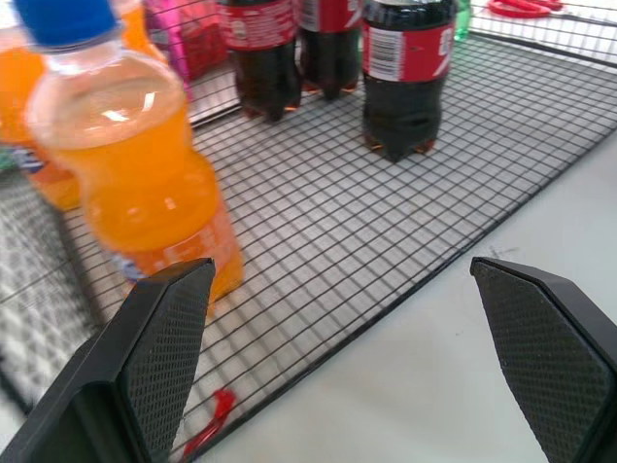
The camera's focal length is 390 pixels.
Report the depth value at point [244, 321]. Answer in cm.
21.5 centimetres
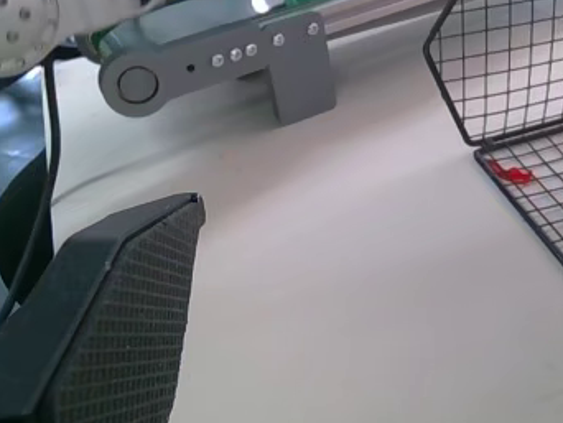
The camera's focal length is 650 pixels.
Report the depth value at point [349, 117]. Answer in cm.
43.0 centimetres
